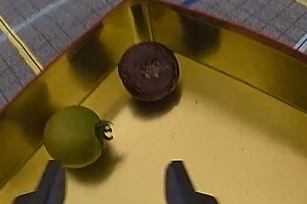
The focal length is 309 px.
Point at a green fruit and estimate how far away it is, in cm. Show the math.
Position in the image: (73, 135)
Endpoints: (49, 118), (101, 153)
Span in the image = sqrt((101 - 49)^2 + (153 - 118)^2) = 63 px
Physical span: about 3.6 cm
Distance from the camera = focal length * physical span / span in the image = 309 * 3.6 / 63 = 17.7 cm
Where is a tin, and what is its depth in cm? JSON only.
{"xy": [281, 96], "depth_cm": 17.8}
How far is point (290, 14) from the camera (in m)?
0.230
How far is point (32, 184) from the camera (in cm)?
18.9
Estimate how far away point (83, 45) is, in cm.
19.2
